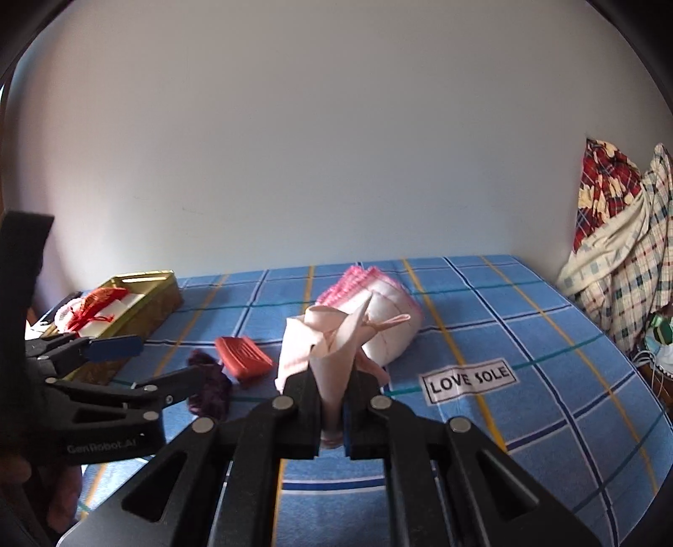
Can you measure point (144,365) to point (510,186)? Answer in cm.
64.0 cm

Please compute the straight-line distance between point (368,221) and point (531,258). Answer in cm.
38.0 cm

Tell which is farther away: point (144,365) or point (203,232).
Point (203,232)

